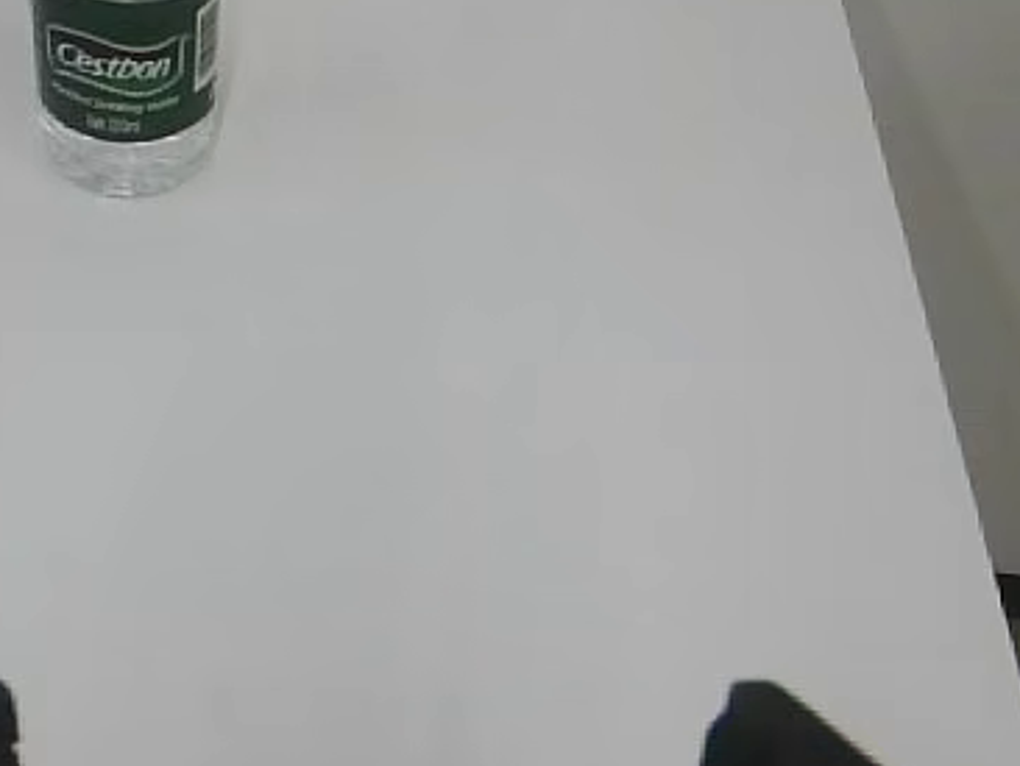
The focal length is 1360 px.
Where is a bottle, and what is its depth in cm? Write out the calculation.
Pixel: (124, 32)
Opposite edges: (32, 12), (221, 12)
Apparent span = 221 − 32 = 189 px
Physical span ≈ 5.8 cm
Distance from the camera = focal length × physical span / apparent span = 1360 × 5.8 / 189 = 41.7 cm
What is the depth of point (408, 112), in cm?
52.1
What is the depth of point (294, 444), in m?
0.419
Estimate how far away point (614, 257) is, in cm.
48.6
